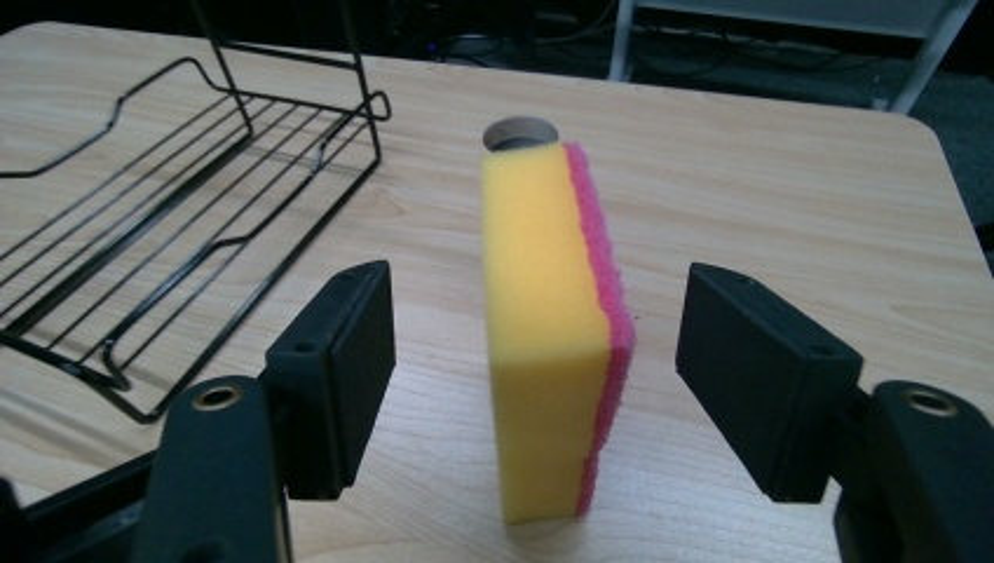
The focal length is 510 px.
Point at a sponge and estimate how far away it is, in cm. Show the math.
Pixel: (561, 327)
Edge pixels: (487, 336), (632, 326)
Size in pixels = √((632 - 487)² + (336 - 326)²) = 145 px
True size ≈ 2.9 cm
Distance from the camera = focal length · true size / size in pixels = 510 · 2.9 / 145 = 10.2 cm
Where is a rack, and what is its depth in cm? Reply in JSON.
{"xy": [139, 273], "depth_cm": 27.5}
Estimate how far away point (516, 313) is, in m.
0.105
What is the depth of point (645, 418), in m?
0.203
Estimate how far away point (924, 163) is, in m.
0.298
